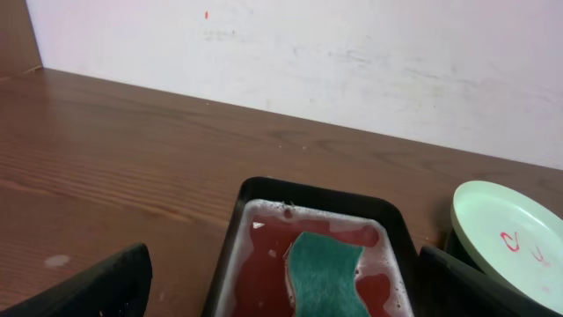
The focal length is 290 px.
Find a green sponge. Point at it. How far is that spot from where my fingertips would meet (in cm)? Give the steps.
Where the fingertips would meet: pixel (281, 260), depth ≈ 9.5 cm
Green sponge: pixel (325, 273), depth ≈ 25.4 cm
Forward = object depth − fingertip depth = 25.4 − 9.5 = 15.9 cm
Right of the fingertips ≈ 3.8 cm
Down from the fingertips ≈ 6.8 cm
Straight-line distance = √(forward² + right² + down²) = √(15.9² + 3.8² + 6.8²) = 17.7 cm
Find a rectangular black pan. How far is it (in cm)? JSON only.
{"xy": [263, 190], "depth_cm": 34.1}
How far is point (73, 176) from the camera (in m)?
0.344
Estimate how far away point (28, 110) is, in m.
0.454
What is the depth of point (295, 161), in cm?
46.4
